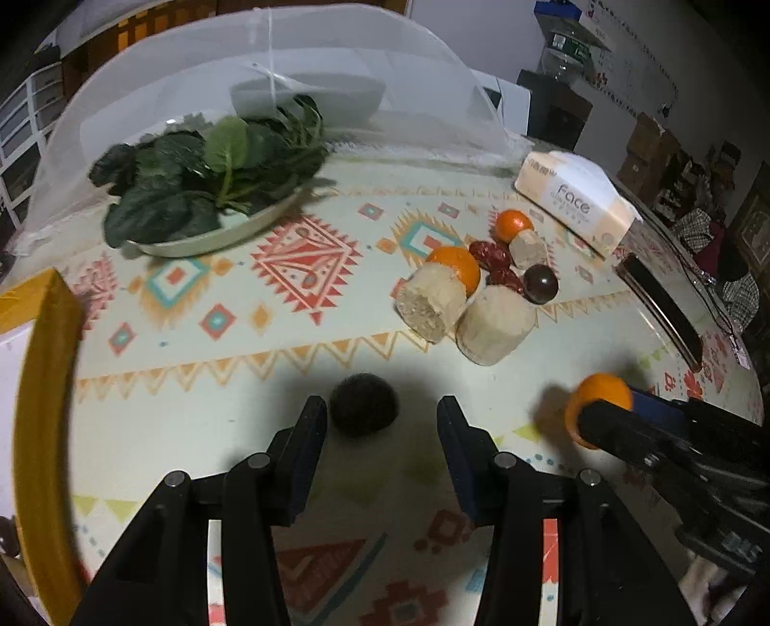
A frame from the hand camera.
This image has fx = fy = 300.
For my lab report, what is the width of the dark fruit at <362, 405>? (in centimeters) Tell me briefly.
About 2.7 centimeters across.
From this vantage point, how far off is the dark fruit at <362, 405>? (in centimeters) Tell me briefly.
Maybe 11.2 centimeters.
